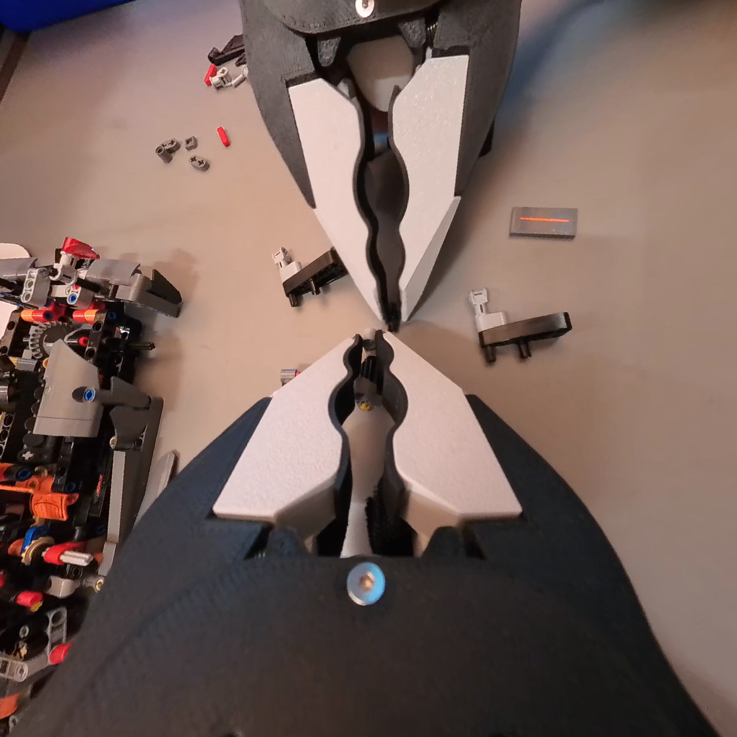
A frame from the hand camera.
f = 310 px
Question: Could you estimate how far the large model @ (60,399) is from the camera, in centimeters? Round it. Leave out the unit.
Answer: 15

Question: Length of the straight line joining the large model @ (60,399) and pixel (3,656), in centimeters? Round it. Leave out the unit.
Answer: 12

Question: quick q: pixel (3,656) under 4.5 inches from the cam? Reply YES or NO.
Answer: NO

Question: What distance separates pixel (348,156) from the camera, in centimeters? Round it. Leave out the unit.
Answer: 12

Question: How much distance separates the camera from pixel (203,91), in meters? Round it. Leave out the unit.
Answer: 0.24

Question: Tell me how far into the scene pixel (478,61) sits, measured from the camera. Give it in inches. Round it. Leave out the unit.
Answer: 4

